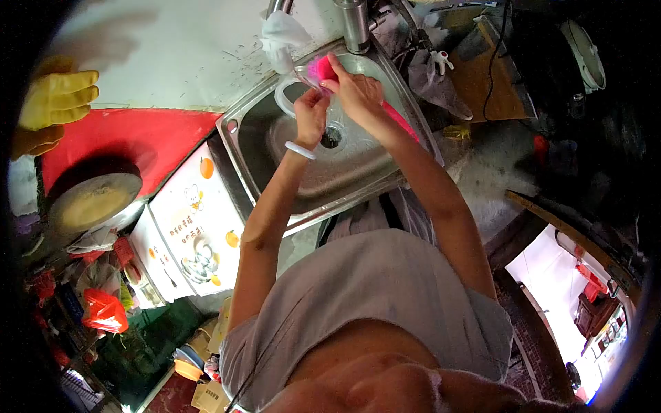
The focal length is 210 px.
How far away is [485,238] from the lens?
1.174 metres

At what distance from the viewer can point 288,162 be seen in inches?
13.82

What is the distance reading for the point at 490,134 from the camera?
0.973 meters

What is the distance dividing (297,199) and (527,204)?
156.5 cm

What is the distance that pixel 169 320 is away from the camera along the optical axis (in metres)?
1.693

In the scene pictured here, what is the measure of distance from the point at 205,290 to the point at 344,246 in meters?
0.758

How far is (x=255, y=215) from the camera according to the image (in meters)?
0.340

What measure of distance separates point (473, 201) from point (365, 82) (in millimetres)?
1226

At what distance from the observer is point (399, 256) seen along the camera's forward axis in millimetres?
266

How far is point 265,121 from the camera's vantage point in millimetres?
626

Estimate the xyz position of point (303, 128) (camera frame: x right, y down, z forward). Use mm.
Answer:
(-44, -134, 342)

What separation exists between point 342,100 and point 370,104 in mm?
47

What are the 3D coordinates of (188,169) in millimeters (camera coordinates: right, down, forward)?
(-481, -128, 601)

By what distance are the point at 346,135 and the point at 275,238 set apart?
1.418ft

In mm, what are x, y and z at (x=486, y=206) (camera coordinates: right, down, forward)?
(1039, -4, 1107)

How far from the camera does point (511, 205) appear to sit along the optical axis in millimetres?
1053

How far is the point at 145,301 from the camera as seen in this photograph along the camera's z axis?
856 millimetres

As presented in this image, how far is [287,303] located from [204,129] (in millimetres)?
539
